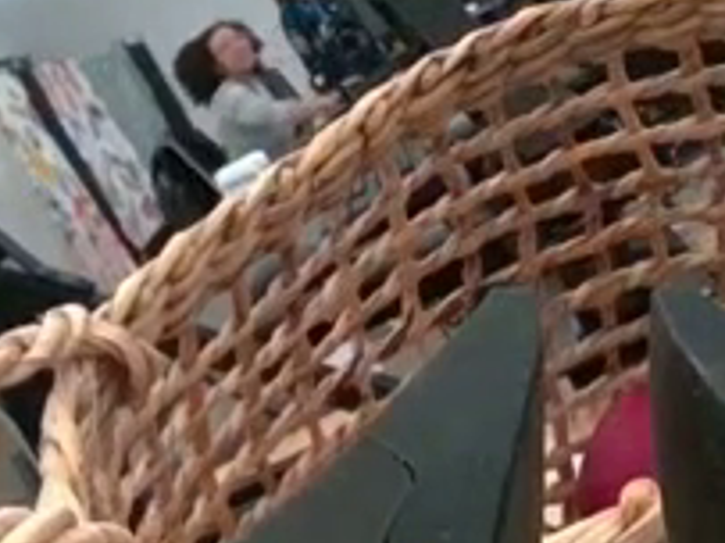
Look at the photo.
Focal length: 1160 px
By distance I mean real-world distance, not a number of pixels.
Query: Determine the distance from the point at (437, 373) to the point at (569, 230). No need to be exact. Write numbers in words.
Result: Three hundred forty-seven millimetres
Query: What distance is the point at (569, 230) from the camera at? No need to be exact. Write numbers in words.
Result: Four hundred twenty-three millimetres
Query: I'd like to know the distance between the point at (516, 473) and the point at (694, 487). No need to be exact. Write numbers in words.
Result: Twenty-four millimetres
Query: Does the point at (437, 373) appear deeper in the image than the point at (294, 373)? Reply YES or NO.
Result: NO
Query: What's the depth to the point at (451, 369)? No need to be exact. Write numbers in words.
Result: Eighty-six millimetres
Query: Estimate how far from the lens the point at (694, 487) is. No need to be exact. Write numbers in words.
Result: Eighty-eight millimetres
Query: Quick one: depth of the point at (516, 473)? No need to be exact. Write numbers in words.
Result: Seventy-one millimetres
Query: Estimate the distance that separates the point at (294, 373) and the point at (394, 459). No need to be exact. Write numbers in words.
Result: Two hundred ninety-nine millimetres
